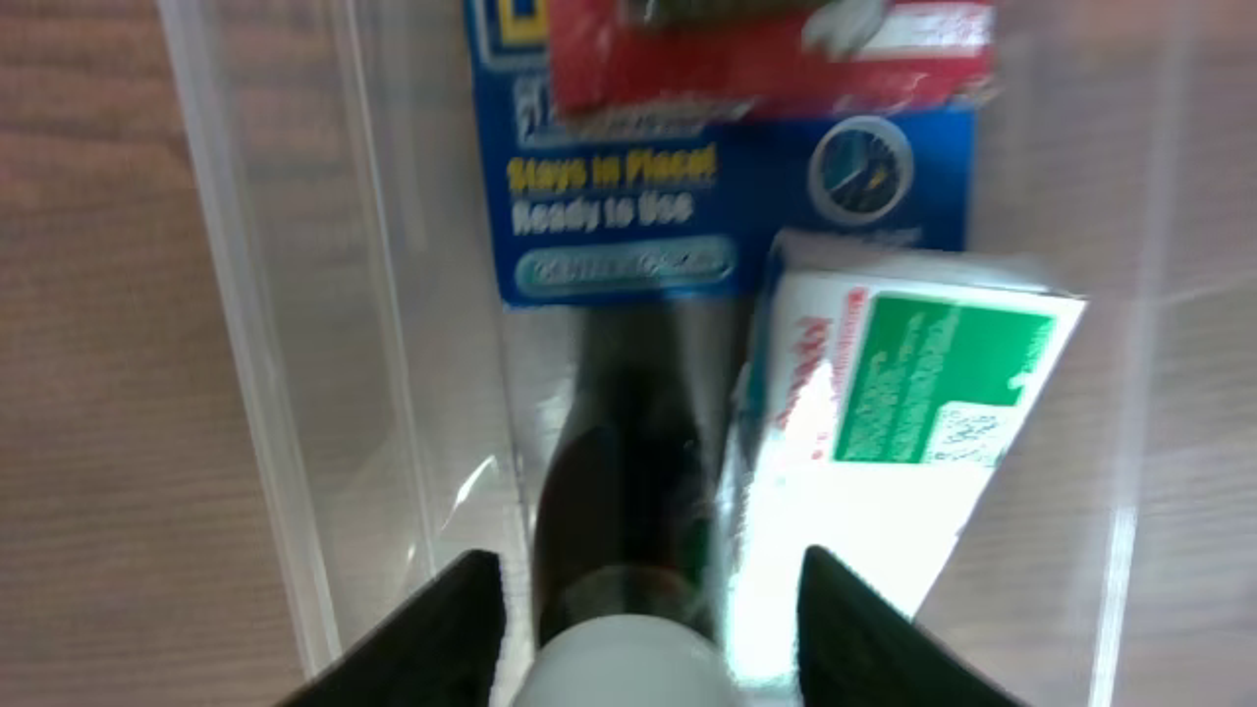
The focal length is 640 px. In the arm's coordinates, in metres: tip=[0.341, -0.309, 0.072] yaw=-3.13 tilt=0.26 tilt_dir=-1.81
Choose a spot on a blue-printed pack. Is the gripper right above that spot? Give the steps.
Blue-printed pack: pixel (639, 215)
Going straight down, the gripper lands at: (610, 418)
Offset right in the image ≈ 0.004 m
Offset up in the image ≈ 0.054 m
Image right, in the arm's axes = (cos(yaw), sin(yaw)) = (cos(-3.13), sin(-3.13)) = (-1.000, -0.012)
Image up, in the arm's axes = (-sin(yaw), cos(yaw)) = (0.012, -1.000)
Move = offset right × image right + offset up × image up = 0.004 × (-1.000, -0.012) + 0.054 × (0.012, -1.000) = (-0.003, -0.054) m
New position = tip + move = (0.341, -0.309) + (-0.003, -0.054) = (0.338, -0.363) m
Distance to move = √((-0.003)² + (-0.054)²) = 0.054 m
Lined up (within 0.02 m)? 0.054 ≥ 0.02, so no
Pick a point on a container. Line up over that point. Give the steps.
Container: pixel (407, 381)
Going straight down, the gripper lands at: (610, 418)
Offset right in the image ≈ -0.055 m
Offset up in the image ≈ 0.010 m
Image right, in the arm's axes = (cos(yaw), sin(yaw)) = (cos(-3.13), sin(-3.13)) = (-1.000, -0.012)
Image up, in the arm's axes = (-sin(yaw), cos(yaw)) = (0.012, -1.000)
Move = offset right × image right + offset up × image up = -0.055 × (-1.000, -0.012) + 0.010 × (0.012, -1.000) = (0.055, -0.009) m
New position = tip + move = (0.341, -0.309) + (0.055, -0.009) = (0.396, -0.318) m
Distance to move = √(0.055² + (-0.009)²) = 0.056 m
Lined up already (within 0.02 m)? 0.056 ≥ 0.02, so no
